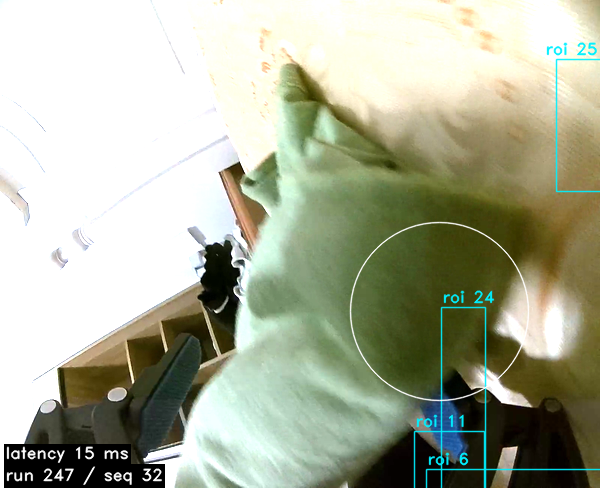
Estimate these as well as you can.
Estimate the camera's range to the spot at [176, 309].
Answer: roughly 115.6 centimeters
